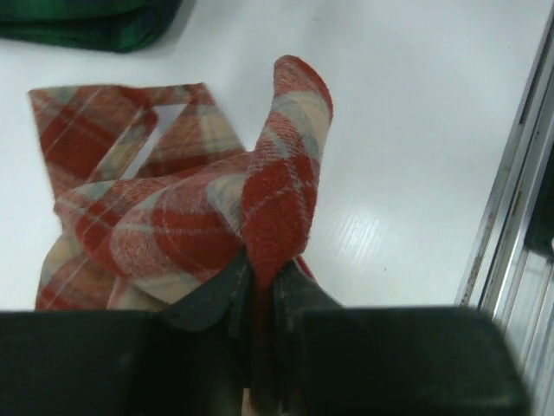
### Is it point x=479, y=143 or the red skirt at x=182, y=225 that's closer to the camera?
The red skirt at x=182, y=225.

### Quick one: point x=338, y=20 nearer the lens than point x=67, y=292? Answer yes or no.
No.

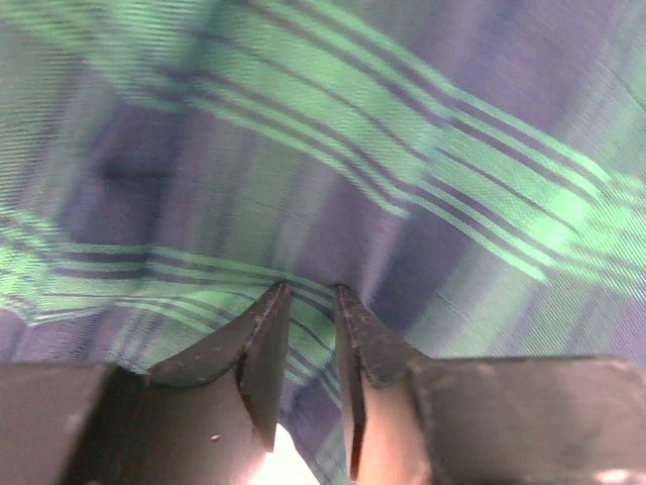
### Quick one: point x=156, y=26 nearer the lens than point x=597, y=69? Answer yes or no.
Yes.

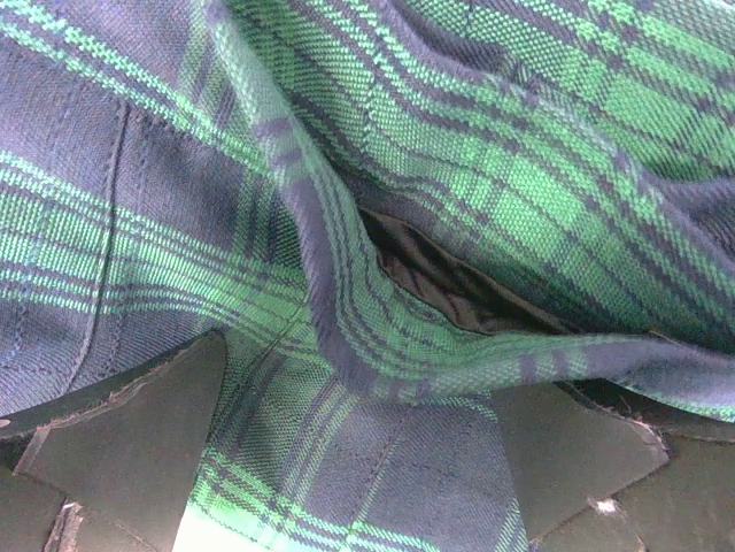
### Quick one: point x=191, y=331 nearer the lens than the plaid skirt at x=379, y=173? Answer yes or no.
No.

